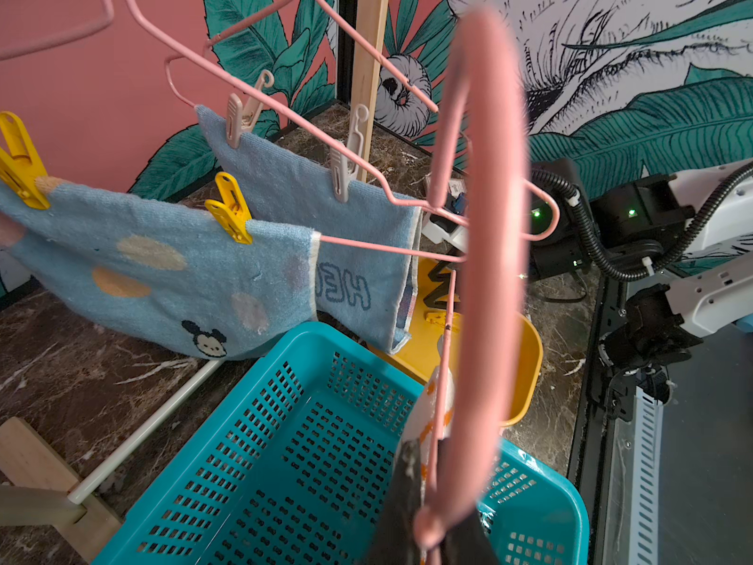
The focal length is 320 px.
The end effector points straight at the yellow clothespin @ (234, 214) after shifting 0.128 meters to the left and 0.024 meters up.
The camera's distance to the yellow clothespin @ (234, 214) comes out to 0.215 meters.
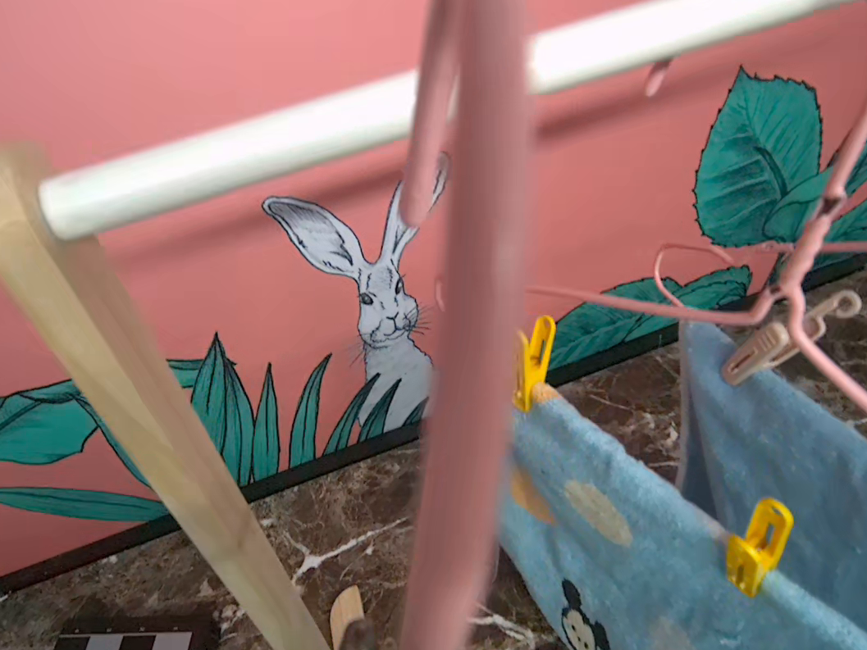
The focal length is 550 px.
The camera's distance to the yellow clothespin @ (757, 551) comes out to 0.224 meters.
